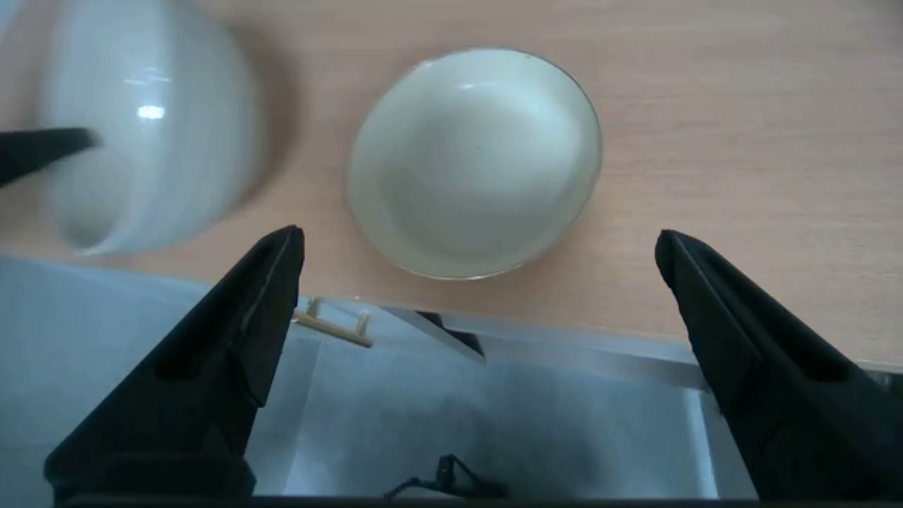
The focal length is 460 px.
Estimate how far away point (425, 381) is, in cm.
99.8
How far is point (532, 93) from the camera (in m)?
0.281
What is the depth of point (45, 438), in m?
0.547
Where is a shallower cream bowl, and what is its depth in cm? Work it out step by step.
Location: (474, 161)
Edges: (390, 259), (558, 68)
Apparent span = √((558 − 390)² + (259 − 68)²) = 254 px
True span ≈ 15.4 cm
Distance from the camera = focal length × true span / apparent span = 460 × 15.4 / 254 = 27.9 cm
